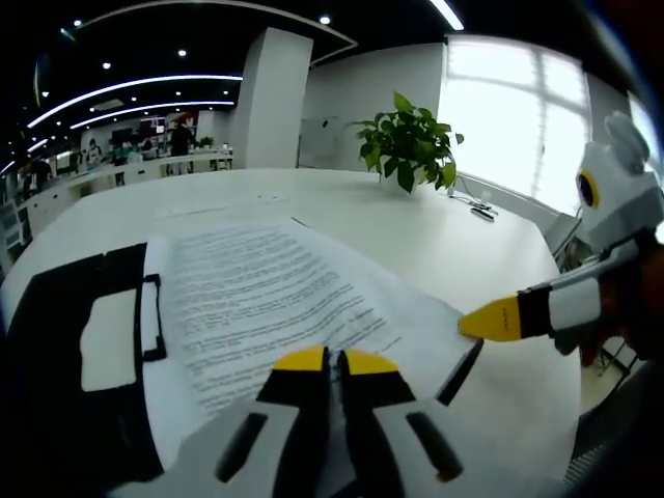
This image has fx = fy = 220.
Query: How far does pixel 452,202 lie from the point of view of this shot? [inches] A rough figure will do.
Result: about 32 inches
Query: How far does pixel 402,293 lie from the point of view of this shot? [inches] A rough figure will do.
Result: about 7 inches
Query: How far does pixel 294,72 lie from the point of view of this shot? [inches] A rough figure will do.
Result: about 84 inches
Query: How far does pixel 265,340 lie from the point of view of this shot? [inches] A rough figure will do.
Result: about 5 inches
